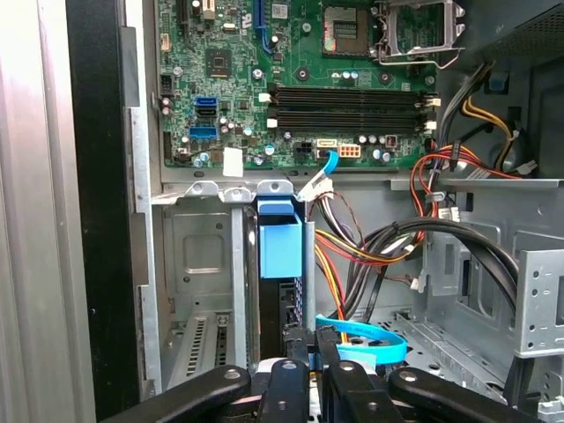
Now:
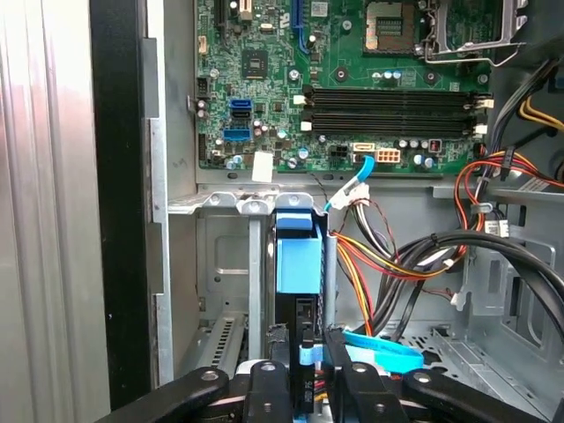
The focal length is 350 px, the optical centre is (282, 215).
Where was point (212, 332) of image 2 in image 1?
[185, 333]
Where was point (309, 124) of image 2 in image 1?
[275, 121]
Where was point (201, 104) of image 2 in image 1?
[166, 101]
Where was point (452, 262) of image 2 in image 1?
[412, 247]
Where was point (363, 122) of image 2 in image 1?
[325, 120]
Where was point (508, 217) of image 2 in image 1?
[457, 204]
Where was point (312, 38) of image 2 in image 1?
[274, 38]
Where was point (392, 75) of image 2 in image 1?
[350, 75]
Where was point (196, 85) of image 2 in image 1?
[159, 83]
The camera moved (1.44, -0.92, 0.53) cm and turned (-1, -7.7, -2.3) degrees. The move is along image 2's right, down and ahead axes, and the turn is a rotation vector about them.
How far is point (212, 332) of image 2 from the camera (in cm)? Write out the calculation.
Same point in image 1: (185, 333)
Lens distortion: small
Corrected for the turn = (185, 333) rotated by (1, 7.7, 2.3) degrees = (230, 320)
Parallax in x = 230 - 212 = 18 px
Pixels from centre = 230 - 282 = -52 px
Depth = (focal length * move right - pixels from centre * move ahead) / parallax = (350 * 1.44 - (-52) * 0.53) / 18 = (504 - (-27.56)) / 18 = 531.56 / 18 = 29.5 cm
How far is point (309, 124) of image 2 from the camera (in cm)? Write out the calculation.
Same point in image 1: (275, 121)
Lens distortion: small
Corrected for the turn = (275, 121) rotated by (1, 7.7, 2.3) degrees = (326, 114)
Parallax in x = 326 - 309 = 17 px
Pixels from centre = 326 - 282 = 44 px
Depth = (focal length * move right - pixels from centre * move ahead) / parallax = (350 * 1.44 - 44 * 0.53) / 17 = (504 - 23.32) / 17 = 480.68 / 17 = 28.3 cm
